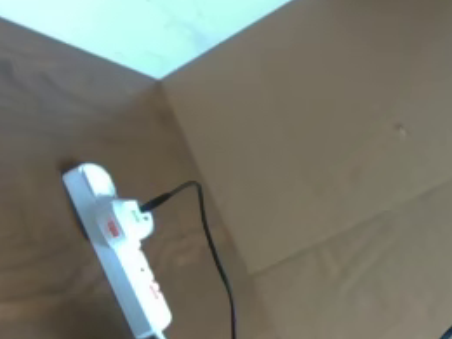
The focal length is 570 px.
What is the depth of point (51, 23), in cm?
74.3
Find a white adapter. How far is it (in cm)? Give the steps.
Pixel: (117, 223)
Endpoints: (89, 164), (166, 326)
Size in the image = √((166 - 89)² + (326 - 164)²) = 179 px
True size ≈ 20.5 cm
Distance = focal length · true size / size in the image = 570 · 20.5 / 179 = 65.3 cm
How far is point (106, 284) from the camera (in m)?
0.62
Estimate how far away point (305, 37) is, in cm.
100.2
